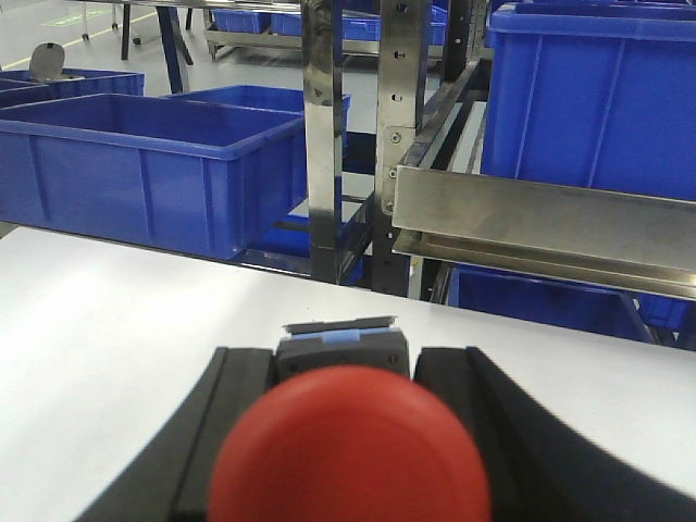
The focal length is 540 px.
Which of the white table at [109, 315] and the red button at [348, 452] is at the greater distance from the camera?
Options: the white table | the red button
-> the white table
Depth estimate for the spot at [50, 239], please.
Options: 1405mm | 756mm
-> 756mm
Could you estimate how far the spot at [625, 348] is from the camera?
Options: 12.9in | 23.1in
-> 23.1in
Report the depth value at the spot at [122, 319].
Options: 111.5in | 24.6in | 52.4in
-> 24.6in
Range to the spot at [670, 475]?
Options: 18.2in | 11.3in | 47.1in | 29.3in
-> 18.2in
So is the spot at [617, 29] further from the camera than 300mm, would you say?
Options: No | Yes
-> Yes
